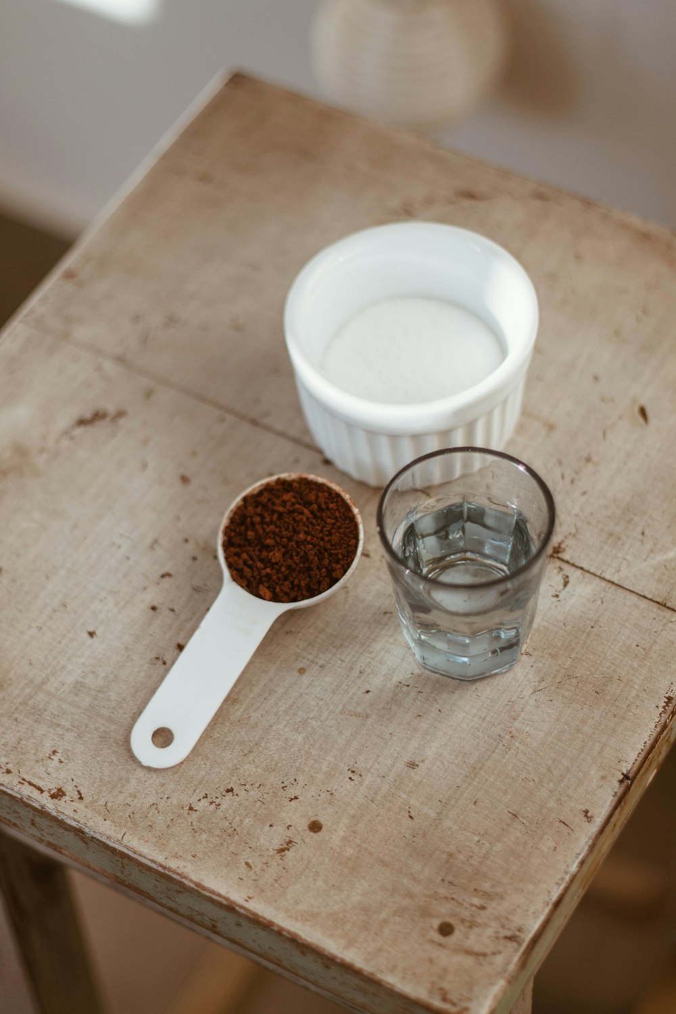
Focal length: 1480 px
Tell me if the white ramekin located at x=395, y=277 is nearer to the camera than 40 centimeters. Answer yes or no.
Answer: No.
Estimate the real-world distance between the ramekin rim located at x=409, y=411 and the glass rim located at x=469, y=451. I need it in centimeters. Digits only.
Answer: 2.8
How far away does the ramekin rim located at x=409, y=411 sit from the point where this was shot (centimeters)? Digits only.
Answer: 49.9
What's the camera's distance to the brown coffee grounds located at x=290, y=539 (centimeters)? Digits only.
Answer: 51.5
